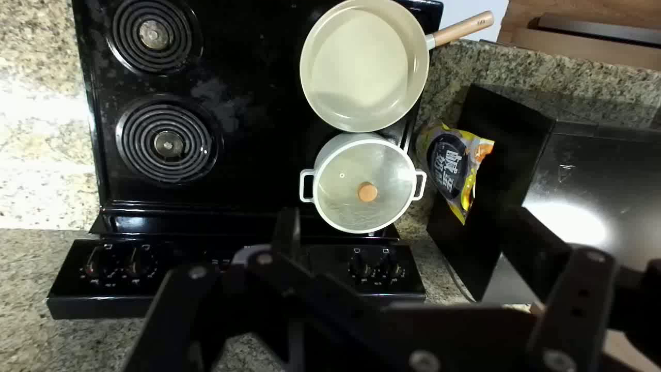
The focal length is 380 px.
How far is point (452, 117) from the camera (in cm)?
101.4
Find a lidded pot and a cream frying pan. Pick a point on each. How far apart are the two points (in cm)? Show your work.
Lidded pot: pixel (351, 206), depth ≈ 90.7 cm
Cream frying pan: pixel (362, 67), depth ≈ 84.8 cm
Difference across the image ≈ 31.5 cm
Depth difference = 90.7 - 84.8 = 5.9 cm
Total distance = sqrt(difference across the image^2 + depth difference^2) = sqrt(31.5^2 + 5.9^2) = 32.0 cm
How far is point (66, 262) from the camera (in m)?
0.732
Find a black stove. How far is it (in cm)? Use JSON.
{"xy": [258, 165], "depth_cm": 93.1}
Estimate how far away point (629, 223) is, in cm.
86.0
